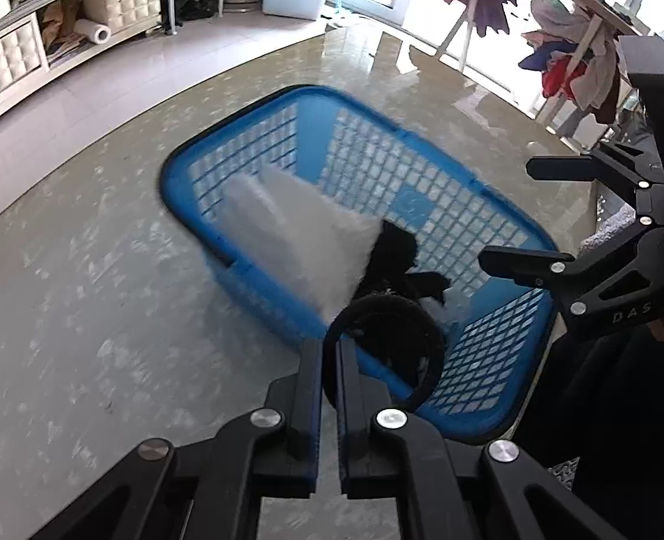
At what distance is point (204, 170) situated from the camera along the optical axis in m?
0.231

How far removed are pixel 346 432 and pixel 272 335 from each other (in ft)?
0.731

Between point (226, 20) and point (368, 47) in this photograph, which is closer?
point (368, 47)

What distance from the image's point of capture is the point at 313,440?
0.074m

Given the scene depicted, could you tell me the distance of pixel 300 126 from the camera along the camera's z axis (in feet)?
0.941

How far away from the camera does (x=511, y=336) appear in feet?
0.707

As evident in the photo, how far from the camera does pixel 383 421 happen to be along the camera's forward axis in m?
0.077

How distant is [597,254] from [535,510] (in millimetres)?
128

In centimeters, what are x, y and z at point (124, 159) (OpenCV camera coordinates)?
(-24.8, -12.9, 36.5)

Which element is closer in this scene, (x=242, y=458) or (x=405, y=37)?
(x=242, y=458)

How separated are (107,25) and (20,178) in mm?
776

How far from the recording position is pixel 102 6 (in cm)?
95.7

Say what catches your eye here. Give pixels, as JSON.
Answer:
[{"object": "black ring-shaped band", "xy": [383, 347]}]

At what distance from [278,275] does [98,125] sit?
1.135 metres

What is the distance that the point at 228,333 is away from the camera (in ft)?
0.949

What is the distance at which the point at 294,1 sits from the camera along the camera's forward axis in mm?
1387

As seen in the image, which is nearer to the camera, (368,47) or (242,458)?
(242,458)

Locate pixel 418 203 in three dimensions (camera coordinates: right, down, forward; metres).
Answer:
(0.070, -0.053, 0.285)
